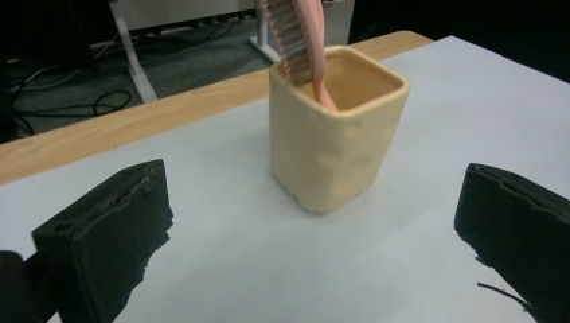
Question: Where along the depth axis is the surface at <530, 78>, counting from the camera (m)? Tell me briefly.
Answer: 0.447 m from the camera.

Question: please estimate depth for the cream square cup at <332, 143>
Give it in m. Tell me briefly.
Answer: It's about 0.190 m away.

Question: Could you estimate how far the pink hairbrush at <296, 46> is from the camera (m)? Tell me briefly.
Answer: 0.172 m or so.

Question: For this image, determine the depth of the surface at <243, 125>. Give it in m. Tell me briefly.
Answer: It's 0.340 m away.

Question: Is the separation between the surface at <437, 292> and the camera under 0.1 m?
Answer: no

